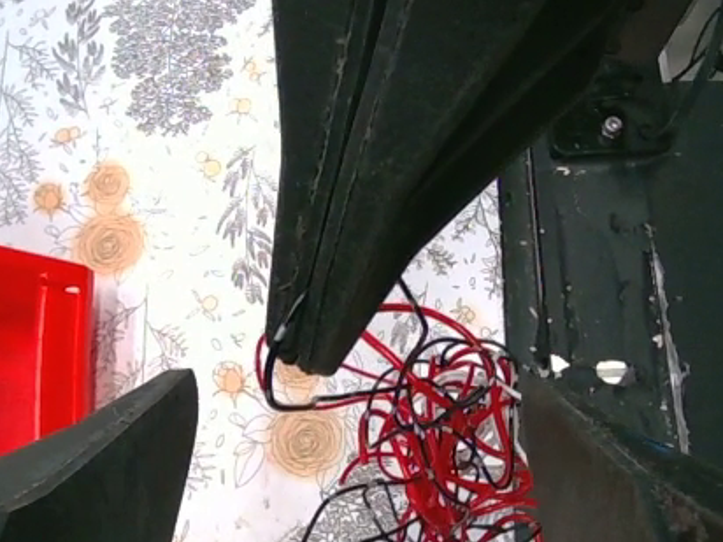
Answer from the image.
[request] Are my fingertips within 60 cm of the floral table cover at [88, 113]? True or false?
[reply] True.
